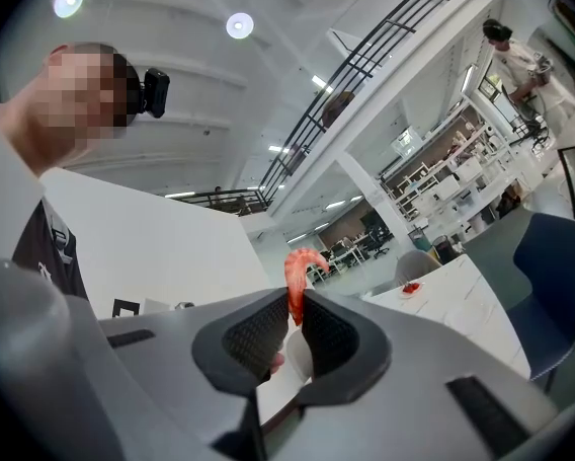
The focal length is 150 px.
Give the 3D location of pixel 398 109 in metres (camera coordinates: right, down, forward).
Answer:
(2.261, -2.455, 2.106)

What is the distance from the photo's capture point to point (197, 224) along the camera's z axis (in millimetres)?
1422

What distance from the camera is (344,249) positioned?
6.20m

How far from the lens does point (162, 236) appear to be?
44.68 inches

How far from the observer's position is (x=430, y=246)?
5.266 feet

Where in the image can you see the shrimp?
(300, 270)

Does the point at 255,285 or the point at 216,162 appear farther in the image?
the point at 216,162

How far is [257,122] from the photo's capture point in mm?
4193

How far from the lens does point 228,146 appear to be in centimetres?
475.8

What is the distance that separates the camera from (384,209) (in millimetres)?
2111

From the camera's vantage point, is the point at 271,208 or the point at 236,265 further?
the point at 271,208

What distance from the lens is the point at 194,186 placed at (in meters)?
5.73

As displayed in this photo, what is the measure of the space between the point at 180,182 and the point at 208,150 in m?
1.79

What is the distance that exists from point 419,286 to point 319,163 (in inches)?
103.11

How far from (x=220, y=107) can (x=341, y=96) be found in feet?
11.04

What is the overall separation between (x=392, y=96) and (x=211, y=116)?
454.9 centimetres

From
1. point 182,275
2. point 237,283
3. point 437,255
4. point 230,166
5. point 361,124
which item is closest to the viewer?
point 182,275

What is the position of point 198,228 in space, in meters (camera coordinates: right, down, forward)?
(-0.872, -0.009, 1.406)
